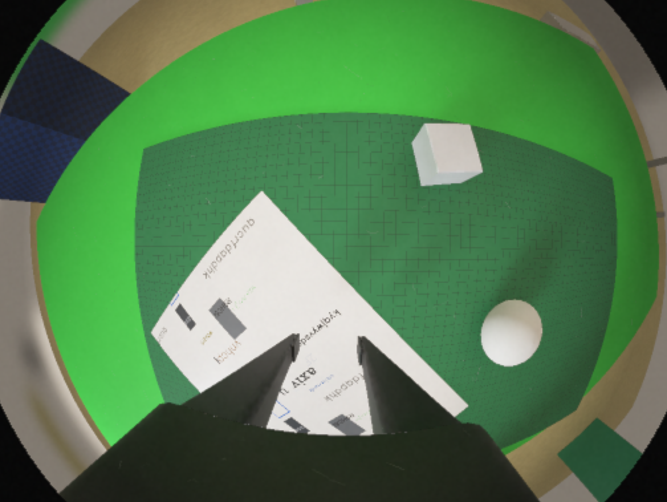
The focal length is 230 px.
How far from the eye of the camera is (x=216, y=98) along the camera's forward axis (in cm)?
18.1

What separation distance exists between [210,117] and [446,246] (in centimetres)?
25.5

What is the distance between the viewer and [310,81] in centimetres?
17.5

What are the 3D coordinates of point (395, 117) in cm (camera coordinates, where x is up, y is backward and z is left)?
(11.5, -17.0, -5.4)

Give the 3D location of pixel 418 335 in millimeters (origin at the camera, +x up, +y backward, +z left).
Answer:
(-72, -177, -72)

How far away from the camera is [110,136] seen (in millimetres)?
193

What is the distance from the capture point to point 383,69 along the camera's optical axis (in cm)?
17.0

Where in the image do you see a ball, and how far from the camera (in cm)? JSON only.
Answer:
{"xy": [511, 332], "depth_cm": 12.5}

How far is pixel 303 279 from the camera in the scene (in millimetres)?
180

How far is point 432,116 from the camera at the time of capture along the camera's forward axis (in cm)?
16.9

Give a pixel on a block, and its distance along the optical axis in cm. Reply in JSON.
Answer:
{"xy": [446, 154], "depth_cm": 13.3}

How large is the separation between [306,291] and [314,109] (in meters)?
0.158

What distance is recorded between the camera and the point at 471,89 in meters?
0.164

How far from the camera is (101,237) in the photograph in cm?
19.9

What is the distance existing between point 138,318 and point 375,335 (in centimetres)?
27.2

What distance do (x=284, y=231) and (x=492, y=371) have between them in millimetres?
247

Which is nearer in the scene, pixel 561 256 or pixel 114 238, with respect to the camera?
pixel 561 256
